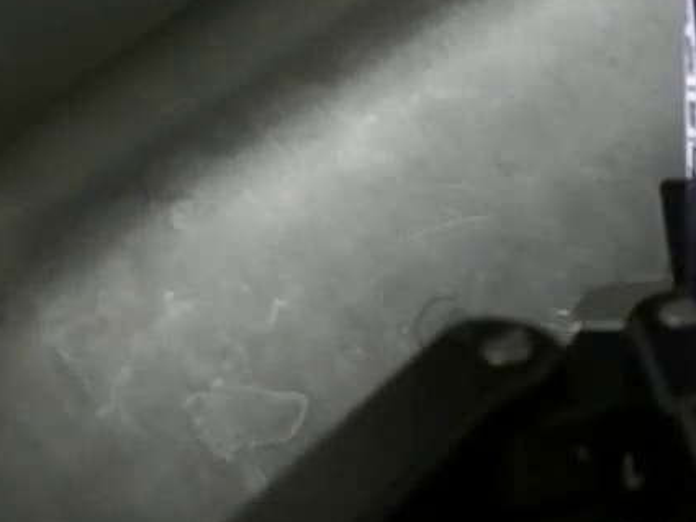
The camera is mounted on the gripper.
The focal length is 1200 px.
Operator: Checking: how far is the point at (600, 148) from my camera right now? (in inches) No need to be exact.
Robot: ~13 in
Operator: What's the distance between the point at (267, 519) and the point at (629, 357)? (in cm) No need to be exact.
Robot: ~4 cm
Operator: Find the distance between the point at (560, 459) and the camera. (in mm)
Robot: ~123 mm
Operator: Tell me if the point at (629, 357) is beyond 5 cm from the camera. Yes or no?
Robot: Yes
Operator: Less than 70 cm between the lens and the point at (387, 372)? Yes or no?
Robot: Yes
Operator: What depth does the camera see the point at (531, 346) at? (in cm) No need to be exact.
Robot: ~12 cm
